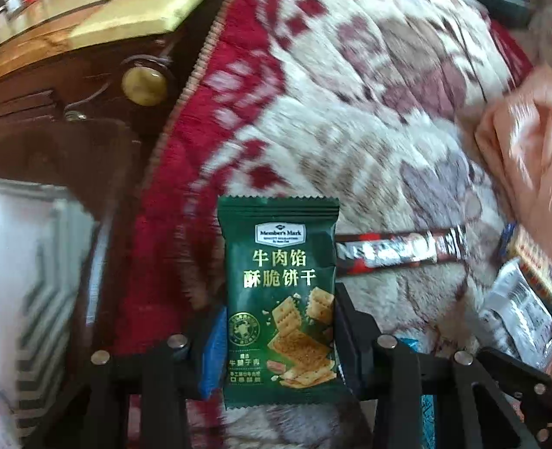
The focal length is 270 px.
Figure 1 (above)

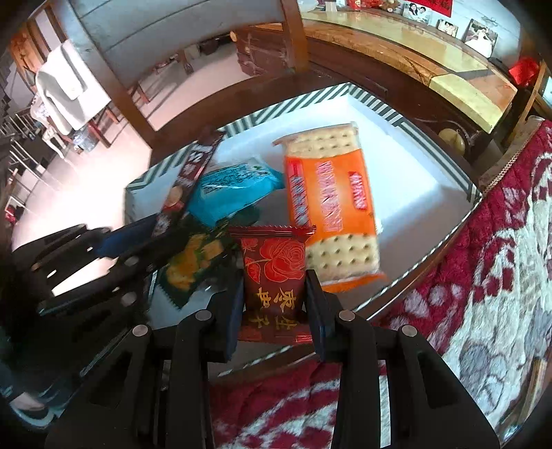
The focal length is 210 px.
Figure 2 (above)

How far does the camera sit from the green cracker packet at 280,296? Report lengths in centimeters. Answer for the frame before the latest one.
10.3
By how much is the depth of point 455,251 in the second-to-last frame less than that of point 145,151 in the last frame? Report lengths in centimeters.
86.6
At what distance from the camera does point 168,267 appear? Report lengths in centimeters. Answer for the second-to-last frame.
13.9
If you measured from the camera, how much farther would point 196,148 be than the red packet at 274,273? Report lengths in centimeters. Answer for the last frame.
3.5
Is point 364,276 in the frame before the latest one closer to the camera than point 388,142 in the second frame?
Yes
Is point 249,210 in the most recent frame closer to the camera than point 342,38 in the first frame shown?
Yes
